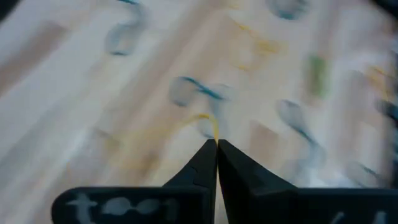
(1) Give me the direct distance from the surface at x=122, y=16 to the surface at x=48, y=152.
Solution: About 19.5 cm.
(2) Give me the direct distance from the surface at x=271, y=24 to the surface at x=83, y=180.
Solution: About 36.7 cm.
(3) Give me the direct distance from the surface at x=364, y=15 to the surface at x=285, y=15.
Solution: About 23.5 cm.
